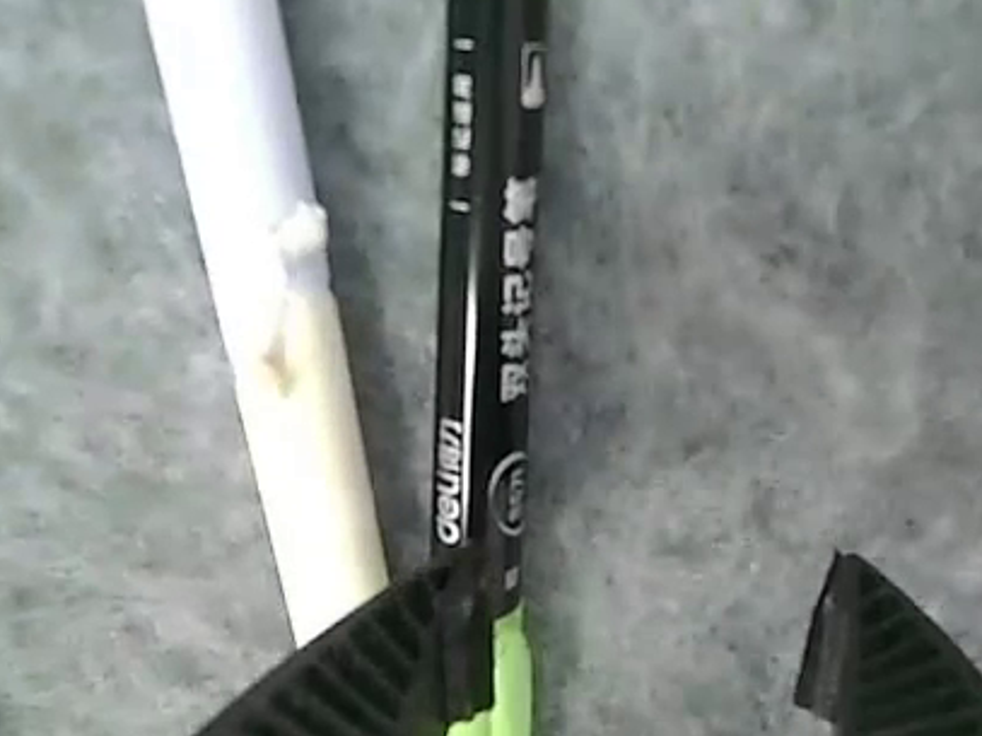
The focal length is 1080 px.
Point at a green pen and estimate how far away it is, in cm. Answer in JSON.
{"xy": [483, 368], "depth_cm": 11.9}
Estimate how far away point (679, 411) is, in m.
0.13
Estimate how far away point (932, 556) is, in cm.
13.3
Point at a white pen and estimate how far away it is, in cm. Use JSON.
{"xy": [266, 269], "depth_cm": 11.6}
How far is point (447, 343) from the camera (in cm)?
11.9
